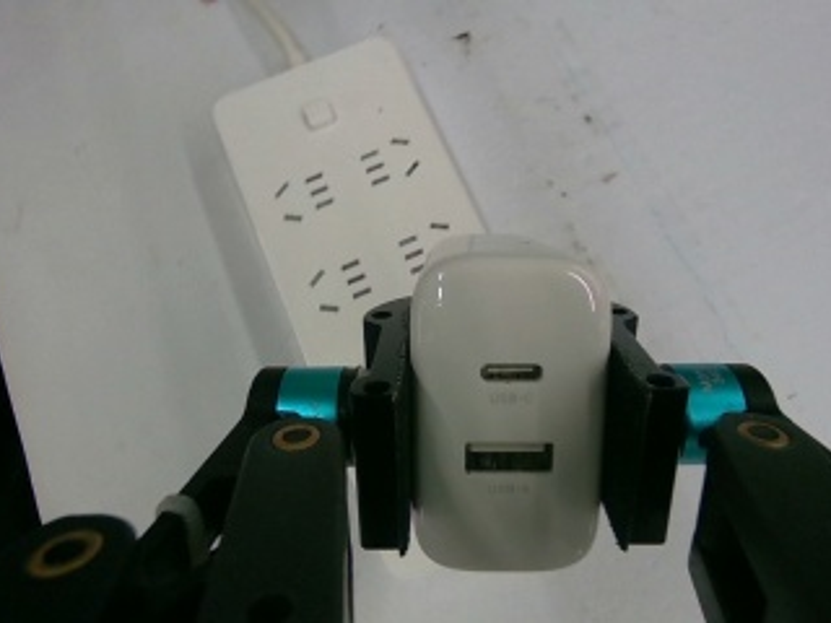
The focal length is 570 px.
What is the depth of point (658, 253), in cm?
25.6
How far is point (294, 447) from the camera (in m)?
0.069
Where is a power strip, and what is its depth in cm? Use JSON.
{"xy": [346, 195], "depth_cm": 23.5}
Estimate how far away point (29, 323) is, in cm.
25.5
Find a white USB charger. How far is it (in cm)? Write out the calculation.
Location: (505, 401)
Opposite edges: (416, 402), (603, 402)
Apparent size = 603 - 416 = 187 px
Actual size ≈ 2.9 cm
Distance from the camera = focal length * actual size / apparent size = 570 * 2.9 / 187 = 8.8 cm
